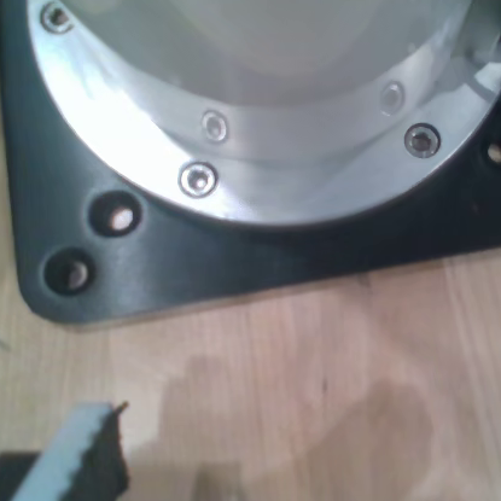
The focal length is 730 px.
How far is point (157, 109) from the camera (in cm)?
16.3
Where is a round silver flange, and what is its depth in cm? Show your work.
Location: (314, 162)
Opposite edges: (47, 86), (466, 141)
Size in pixels = √((466 − 47)² + (141 − 86)²) = 423 px
True size ≈ 10.0 cm
Depth = focal length × true size ÷ size in pixels = 730 × 10.0 ÷ 423 = 17.3 cm
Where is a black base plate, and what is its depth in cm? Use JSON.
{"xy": [180, 258], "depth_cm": 17.9}
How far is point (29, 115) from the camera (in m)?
0.184
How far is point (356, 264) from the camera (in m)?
0.181
